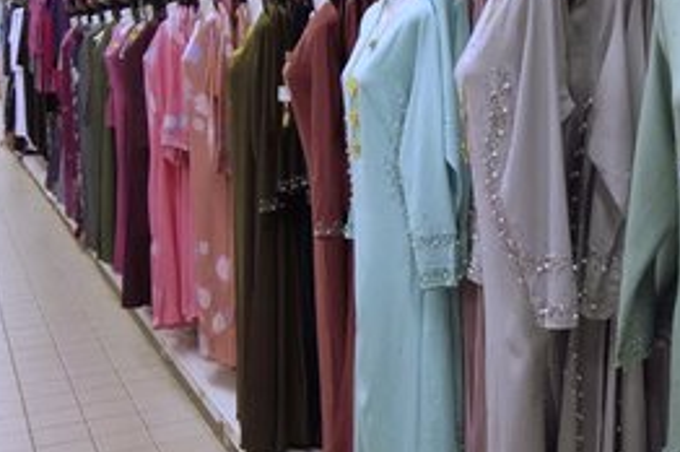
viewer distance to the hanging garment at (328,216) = 346 cm
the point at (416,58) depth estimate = 293 cm
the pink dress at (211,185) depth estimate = 474 cm
